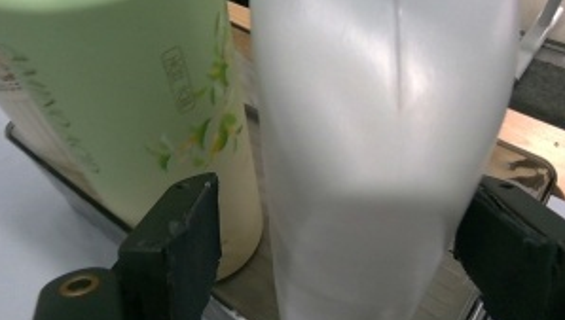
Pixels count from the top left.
extra camera distance pixel <556, 14> compared to pixel <528, 86> (cm): 19.1
extra camera distance pixel <107, 154> compared to pixel <103, 76> (cm): 2.6
extra camera distance pixel <179, 35> compared to pixel <531, 239> (cm): 5.9
